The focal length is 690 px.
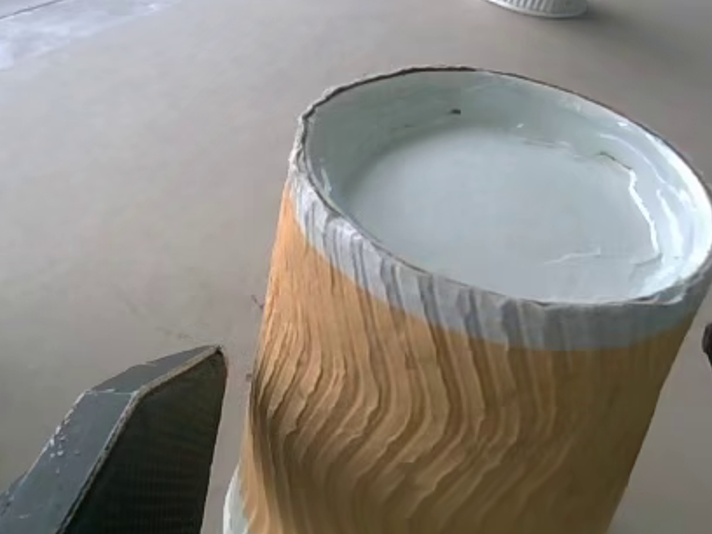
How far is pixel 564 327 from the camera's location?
7.1 centimetres

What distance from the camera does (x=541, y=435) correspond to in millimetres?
78

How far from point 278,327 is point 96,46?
0.798 feet

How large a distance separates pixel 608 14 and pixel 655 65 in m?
0.064

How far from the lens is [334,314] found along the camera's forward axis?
0.080 meters

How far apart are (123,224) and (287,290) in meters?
0.134

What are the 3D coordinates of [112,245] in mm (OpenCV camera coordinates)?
(-68, -6, 200)

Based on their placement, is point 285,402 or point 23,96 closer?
point 285,402

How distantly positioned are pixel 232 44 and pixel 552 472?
268 millimetres

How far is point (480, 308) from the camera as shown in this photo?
7.0 centimetres

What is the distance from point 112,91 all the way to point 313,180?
0.687 feet

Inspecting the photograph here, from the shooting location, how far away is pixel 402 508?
0.275 ft

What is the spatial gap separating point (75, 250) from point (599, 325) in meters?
0.163

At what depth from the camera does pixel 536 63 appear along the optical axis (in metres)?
0.332

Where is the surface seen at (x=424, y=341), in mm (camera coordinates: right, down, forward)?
(7, 8, 74)

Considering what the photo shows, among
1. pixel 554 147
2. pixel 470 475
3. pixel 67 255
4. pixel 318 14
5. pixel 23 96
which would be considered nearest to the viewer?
pixel 470 475

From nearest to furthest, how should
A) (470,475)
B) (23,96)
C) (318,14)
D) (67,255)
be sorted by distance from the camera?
1. (470,475)
2. (67,255)
3. (23,96)
4. (318,14)

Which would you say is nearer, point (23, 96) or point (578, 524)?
point (578, 524)

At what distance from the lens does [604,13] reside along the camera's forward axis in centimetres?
40.1

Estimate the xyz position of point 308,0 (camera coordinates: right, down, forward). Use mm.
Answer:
(-23, -131, 356)

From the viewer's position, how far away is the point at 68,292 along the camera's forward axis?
0.185m

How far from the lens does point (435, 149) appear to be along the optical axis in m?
0.104
